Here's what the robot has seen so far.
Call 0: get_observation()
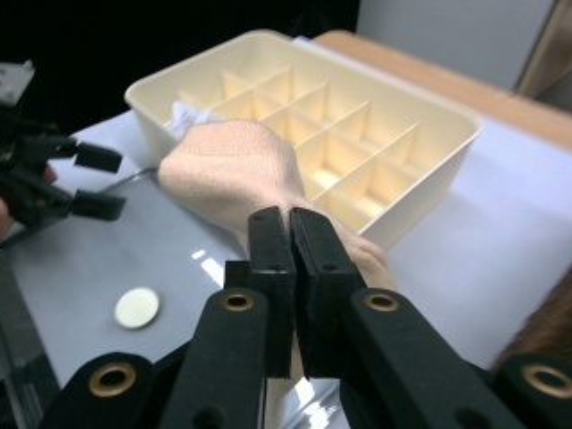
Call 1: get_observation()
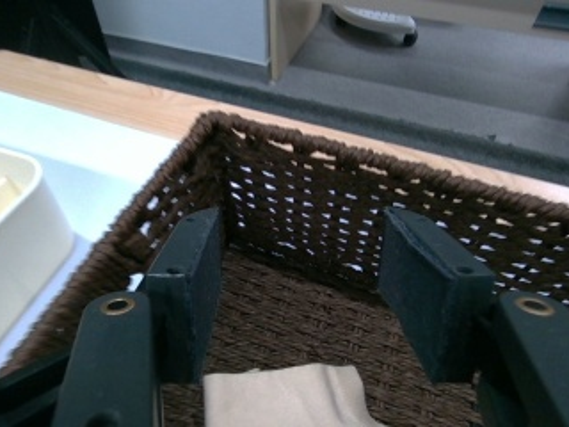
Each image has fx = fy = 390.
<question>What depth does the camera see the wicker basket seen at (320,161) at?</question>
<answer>20.8 centimeters</answer>
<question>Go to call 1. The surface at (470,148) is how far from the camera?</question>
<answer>129.4 centimeters</answer>
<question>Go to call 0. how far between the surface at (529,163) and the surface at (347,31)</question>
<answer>127.8 centimeters</answer>
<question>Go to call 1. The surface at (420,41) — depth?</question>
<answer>170.8 centimeters</answer>
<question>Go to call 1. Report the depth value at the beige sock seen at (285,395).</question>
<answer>21.0 centimeters</answer>
